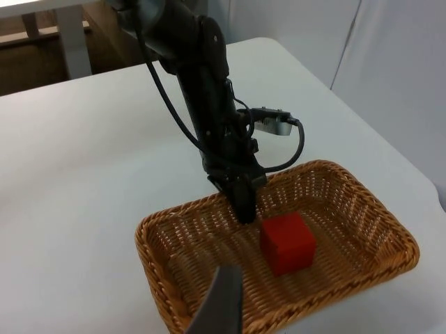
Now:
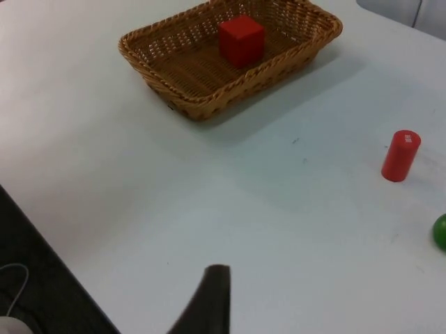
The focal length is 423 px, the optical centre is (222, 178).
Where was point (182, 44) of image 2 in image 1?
[217, 225]
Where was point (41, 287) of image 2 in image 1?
out of view
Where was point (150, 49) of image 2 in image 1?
[177, 230]
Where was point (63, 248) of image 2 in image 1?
out of view
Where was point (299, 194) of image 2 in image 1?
out of view
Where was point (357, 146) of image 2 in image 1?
out of view
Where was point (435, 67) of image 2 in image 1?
out of view
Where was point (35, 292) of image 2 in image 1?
out of view
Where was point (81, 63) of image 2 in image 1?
[98, 212]
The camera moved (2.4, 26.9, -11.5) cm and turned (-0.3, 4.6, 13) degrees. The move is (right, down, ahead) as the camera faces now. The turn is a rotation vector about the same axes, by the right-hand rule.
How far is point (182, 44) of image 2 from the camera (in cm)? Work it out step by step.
Same point in image 1: (217, 225)
Lens distortion: small
With the camera's turn undone = (217, 225) rotated by (0.3, -4.6, -13) degrees = (194, 227)
Disparity in y = 227 - 44 = 183 px
Pixels from centre = 227 - 178 = 49 px
Depth = (focal length * move down - pixels from centre * move ahead) / disparity = (423 * 26.9 - 49 * (-11.5)) / 183 = (11378.7 - (-563.5)) / 183 = 11942.2 / 183 = 65.3 cm
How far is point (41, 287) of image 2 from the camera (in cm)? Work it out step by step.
Same point in image 1: out of view, so can't triangulate
Depth by eye: about 133.0 cm
